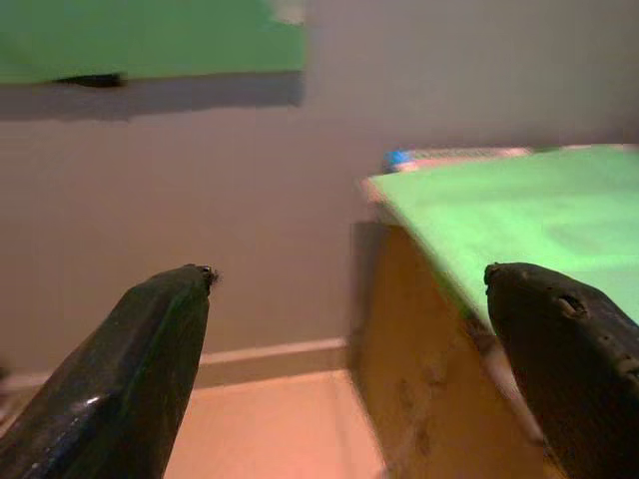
When point (338,465) and point (178,365) are compared by distance to the camera, the closer is point (178,365).
Point (288,287) lies at roughly 796 mm from the camera.
The camera depth at point (479,247) is 452 mm.
